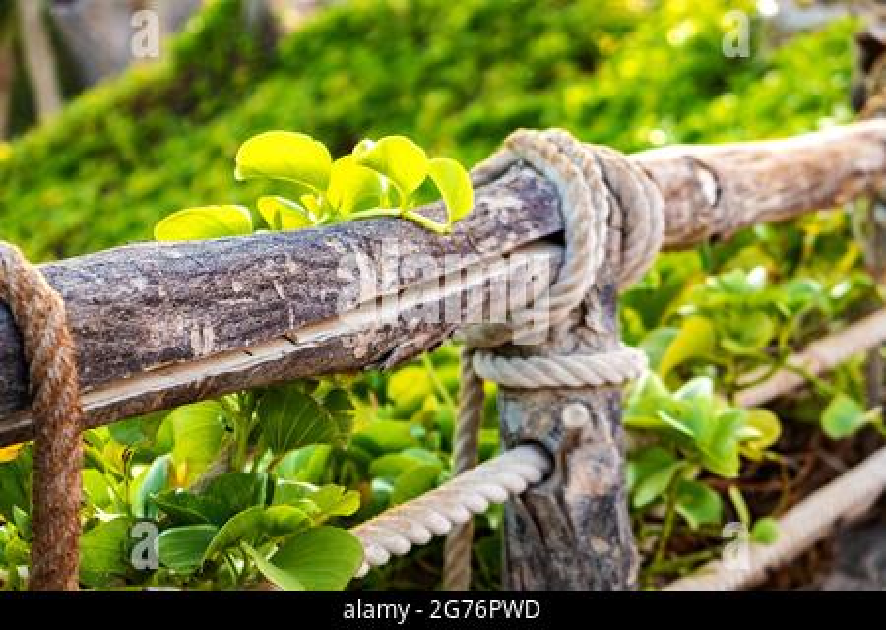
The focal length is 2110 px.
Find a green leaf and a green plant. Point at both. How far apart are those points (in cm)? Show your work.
Green leaf: pixel (314, 560), depth ≈ 161.2 cm
Green plant: pixel (331, 188), depth ≈ 169.8 cm
Gap in the image plane ≈ 29.0 cm
Depth gap = 169.8 − 161.2 = 8.6 cm
Straight-line distance = √(gap in the image plane² + depth gap²) = √(29.0² + 8.6²) = 30.2 cm
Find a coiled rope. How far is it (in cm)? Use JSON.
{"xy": [591, 237], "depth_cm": 184.8}
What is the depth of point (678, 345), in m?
2.35
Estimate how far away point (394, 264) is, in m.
1.67
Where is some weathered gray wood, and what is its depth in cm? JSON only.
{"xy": [581, 475], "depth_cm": 191.8}
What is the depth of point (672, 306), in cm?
252.1
